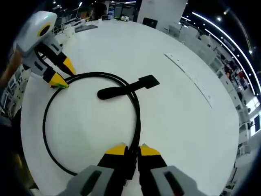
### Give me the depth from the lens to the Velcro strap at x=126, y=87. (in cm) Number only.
16.9

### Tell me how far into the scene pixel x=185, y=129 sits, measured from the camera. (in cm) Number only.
14.9

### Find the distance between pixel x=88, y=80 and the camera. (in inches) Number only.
6.6

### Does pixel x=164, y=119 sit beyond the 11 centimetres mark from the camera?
yes

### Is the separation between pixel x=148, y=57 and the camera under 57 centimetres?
yes

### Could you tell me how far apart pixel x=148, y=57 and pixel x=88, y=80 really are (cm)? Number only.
20.7

